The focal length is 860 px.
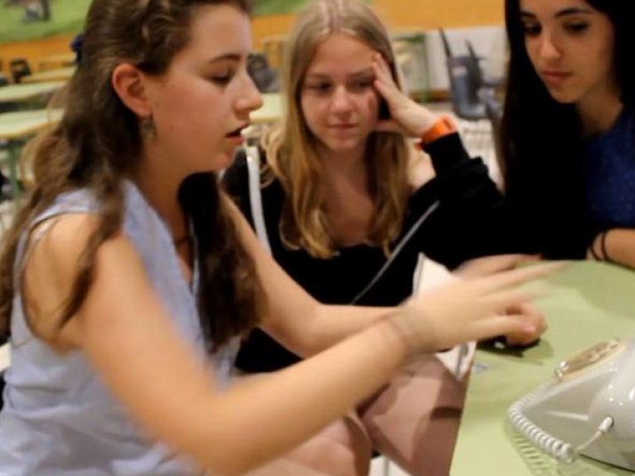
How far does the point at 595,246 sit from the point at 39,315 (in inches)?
38.5

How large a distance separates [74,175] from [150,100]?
14cm

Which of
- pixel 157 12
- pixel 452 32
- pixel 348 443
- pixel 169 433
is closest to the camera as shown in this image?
pixel 169 433

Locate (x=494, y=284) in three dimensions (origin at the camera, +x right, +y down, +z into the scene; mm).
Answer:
(217, 57, 1063)

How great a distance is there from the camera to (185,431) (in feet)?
2.91

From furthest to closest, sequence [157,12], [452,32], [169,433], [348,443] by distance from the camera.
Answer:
[452,32]
[348,443]
[157,12]
[169,433]

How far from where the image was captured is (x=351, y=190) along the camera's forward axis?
172cm

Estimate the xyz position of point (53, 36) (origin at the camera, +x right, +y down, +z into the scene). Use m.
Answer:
(-2.92, -2.24, 9.43)

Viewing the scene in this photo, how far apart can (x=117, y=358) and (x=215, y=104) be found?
1.14 feet

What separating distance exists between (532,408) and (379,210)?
0.77m

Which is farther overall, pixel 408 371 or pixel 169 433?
pixel 408 371

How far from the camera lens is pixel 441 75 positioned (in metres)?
8.45

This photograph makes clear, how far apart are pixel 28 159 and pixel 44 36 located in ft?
29.2

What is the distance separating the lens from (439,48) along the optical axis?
8.30 metres

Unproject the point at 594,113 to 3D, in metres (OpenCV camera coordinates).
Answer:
(0.52, -0.24, 1.64)

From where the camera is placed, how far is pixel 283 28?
8.75m

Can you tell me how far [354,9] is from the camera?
163cm

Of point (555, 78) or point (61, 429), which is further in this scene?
point (555, 78)

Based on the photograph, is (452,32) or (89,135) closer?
(89,135)

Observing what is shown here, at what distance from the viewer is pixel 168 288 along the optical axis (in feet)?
3.78

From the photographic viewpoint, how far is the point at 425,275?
3883mm

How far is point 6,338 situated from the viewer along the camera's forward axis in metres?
1.24

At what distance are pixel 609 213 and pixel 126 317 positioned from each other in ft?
3.38
